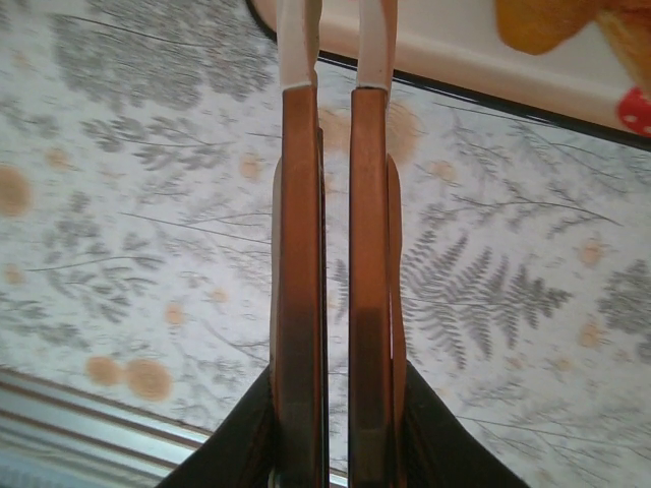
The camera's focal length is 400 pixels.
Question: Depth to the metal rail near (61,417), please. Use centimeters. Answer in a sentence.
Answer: The metal rail near (61,417) has a depth from the camera of 34.4 centimeters.

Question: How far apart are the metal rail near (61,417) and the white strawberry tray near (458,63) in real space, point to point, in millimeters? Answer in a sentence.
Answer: Between the metal rail near (61,417) and the white strawberry tray near (458,63), the distance is 417 millimeters.

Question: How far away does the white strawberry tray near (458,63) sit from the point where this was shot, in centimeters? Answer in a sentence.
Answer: Seen from the camera, the white strawberry tray near (458,63) lies at a depth of 22.8 centimeters.

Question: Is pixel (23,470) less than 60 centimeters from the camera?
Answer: yes

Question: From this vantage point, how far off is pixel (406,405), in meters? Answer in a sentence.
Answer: From the viewpoint of this photo, pixel (406,405) is 0.079 meters away.

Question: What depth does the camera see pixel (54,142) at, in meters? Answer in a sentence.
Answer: Along the camera's viewing axis, pixel (54,142) is 0.278 meters out.

